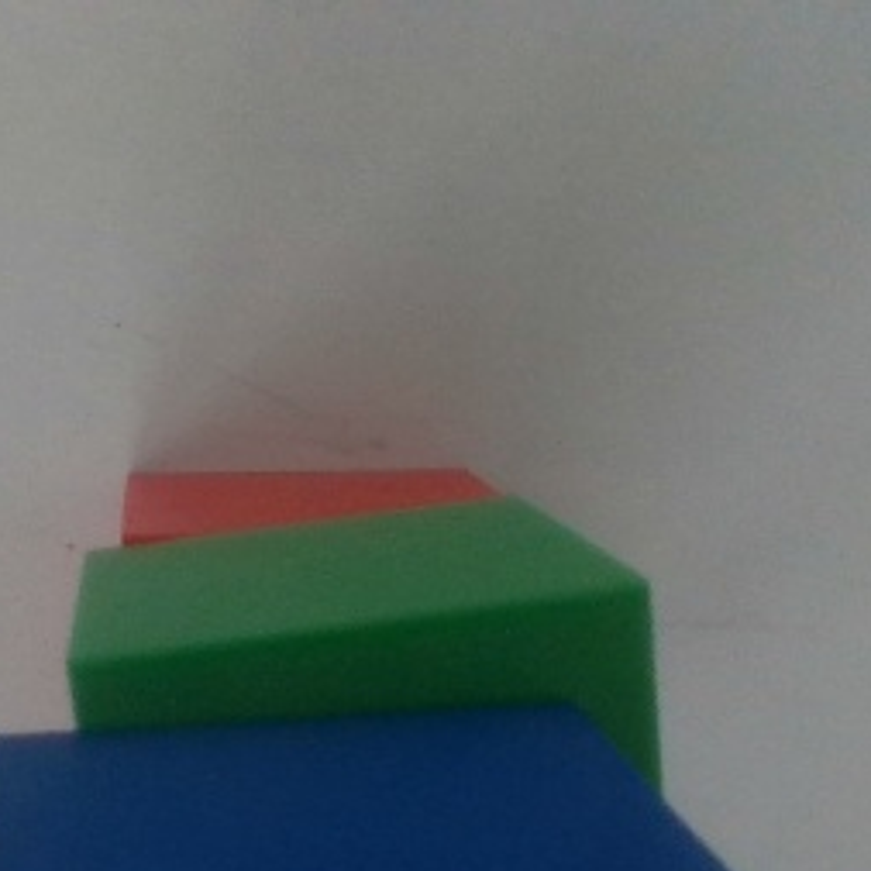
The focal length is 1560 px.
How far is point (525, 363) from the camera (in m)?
0.23
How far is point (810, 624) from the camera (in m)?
0.24
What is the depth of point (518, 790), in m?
0.13
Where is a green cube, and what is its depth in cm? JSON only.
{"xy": [435, 607], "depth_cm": 15.6}
